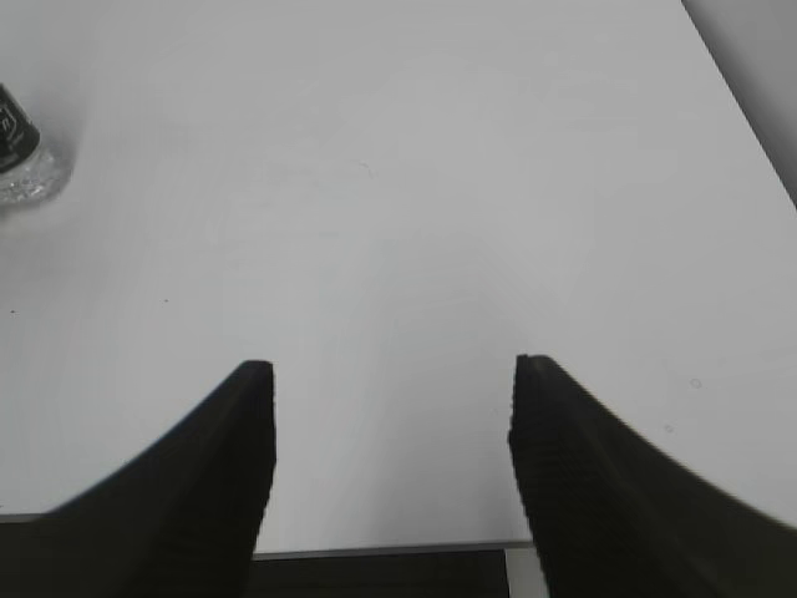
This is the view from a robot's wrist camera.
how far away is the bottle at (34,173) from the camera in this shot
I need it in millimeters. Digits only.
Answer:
447
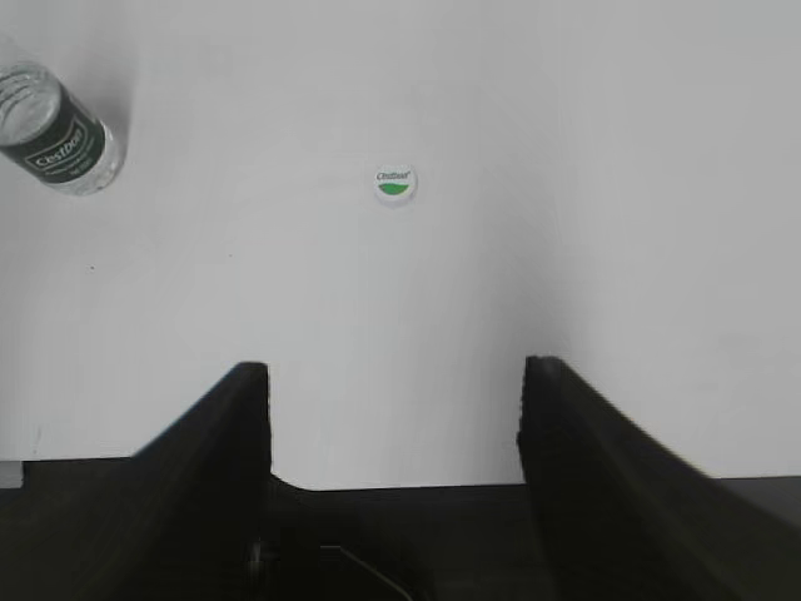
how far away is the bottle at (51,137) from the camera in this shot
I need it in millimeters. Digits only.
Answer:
407
